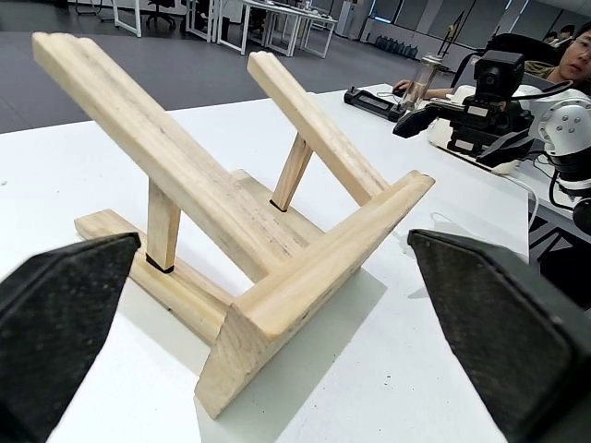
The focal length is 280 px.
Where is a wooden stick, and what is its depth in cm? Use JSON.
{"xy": [349, 166], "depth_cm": 25.7}
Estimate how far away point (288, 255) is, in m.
0.164
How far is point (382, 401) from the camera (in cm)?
23.3
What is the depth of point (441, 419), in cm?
23.3
